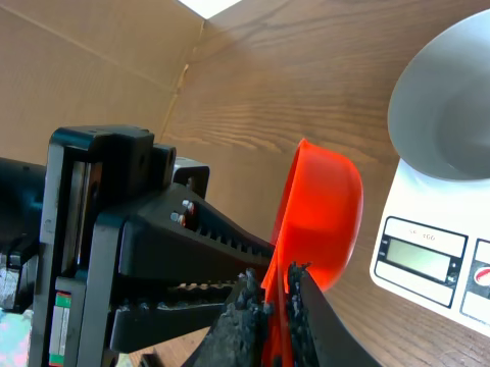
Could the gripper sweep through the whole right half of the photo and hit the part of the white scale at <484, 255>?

yes

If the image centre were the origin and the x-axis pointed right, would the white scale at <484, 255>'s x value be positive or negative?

positive

